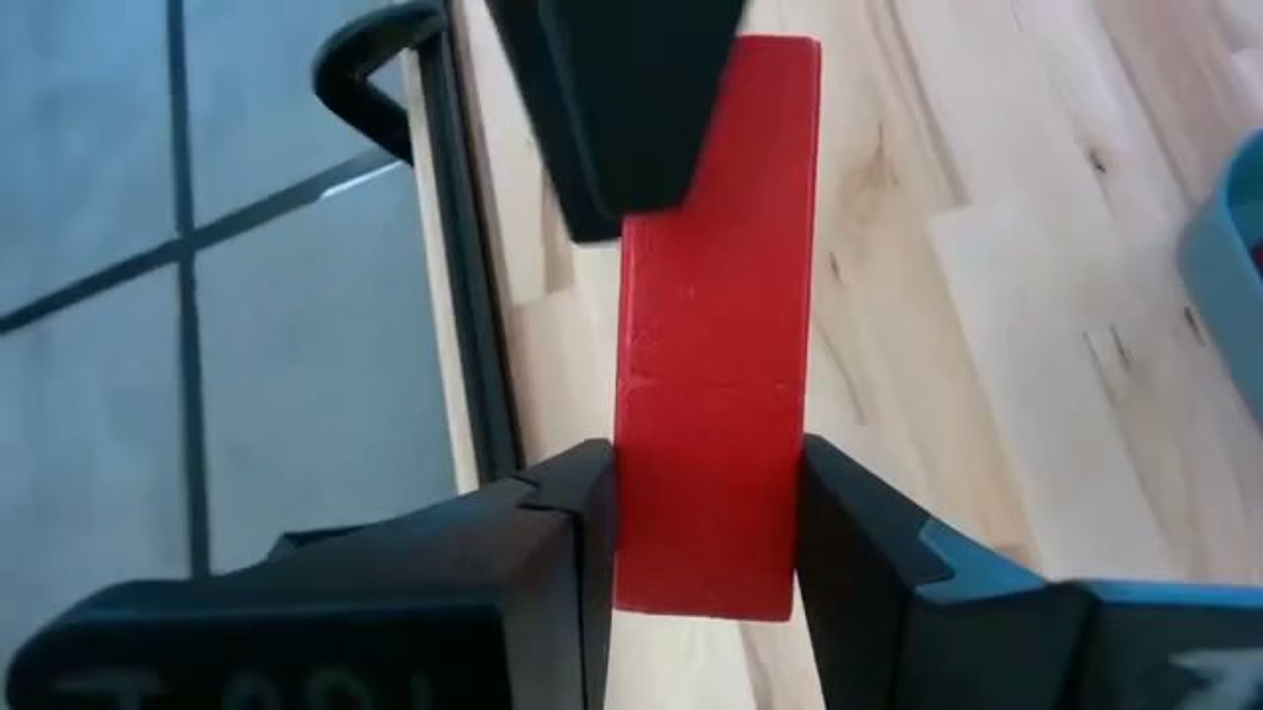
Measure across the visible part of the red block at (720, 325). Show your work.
Actual span ≈ 2.9 cm
Edges: (619, 320), (806, 330)
Span in pixels = sqrt((806 - 619)^2 + (330 - 320)^2) = 187 px
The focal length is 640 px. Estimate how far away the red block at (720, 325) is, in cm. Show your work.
Depth = focal length * actual span / span in pixels = 640 * 2.9 / 187 = 9.9 cm
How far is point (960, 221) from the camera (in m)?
0.29
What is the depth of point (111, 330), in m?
1.85
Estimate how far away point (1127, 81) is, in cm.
27.7
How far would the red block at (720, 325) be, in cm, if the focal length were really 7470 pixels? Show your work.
Depth = focal length * actual span / span in pixels = 7470 * 2.9 / 187 = 115.8 cm
